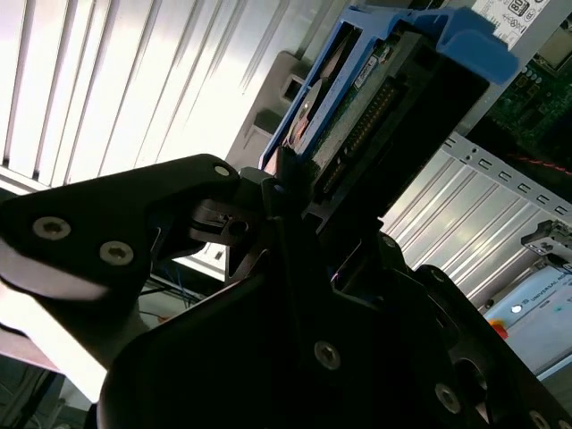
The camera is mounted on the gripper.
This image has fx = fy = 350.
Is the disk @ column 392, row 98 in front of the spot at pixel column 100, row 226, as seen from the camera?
No.
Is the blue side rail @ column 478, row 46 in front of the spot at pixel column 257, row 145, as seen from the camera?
Yes.
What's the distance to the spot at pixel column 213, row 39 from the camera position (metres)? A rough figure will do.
0.39 metres.
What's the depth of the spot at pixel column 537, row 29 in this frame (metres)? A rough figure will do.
0.24 metres.
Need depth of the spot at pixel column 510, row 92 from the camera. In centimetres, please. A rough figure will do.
39 centimetres.
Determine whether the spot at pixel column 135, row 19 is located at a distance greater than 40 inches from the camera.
No.
